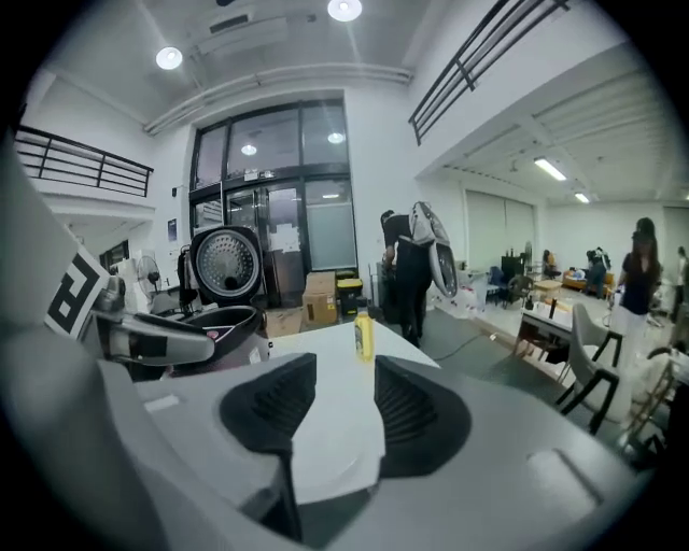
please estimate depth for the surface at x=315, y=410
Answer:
Somewhere near 30.0 centimeters.
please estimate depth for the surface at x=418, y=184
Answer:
Somewhere near 262.2 centimeters.
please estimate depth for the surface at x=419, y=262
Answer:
Somewhere near 118.0 centimeters.
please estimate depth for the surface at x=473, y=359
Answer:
Somewhere near 123.9 centimeters.
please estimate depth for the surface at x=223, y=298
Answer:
Somewhere near 48.9 centimeters.
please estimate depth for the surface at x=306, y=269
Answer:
Somewhere near 300.7 centimeters.
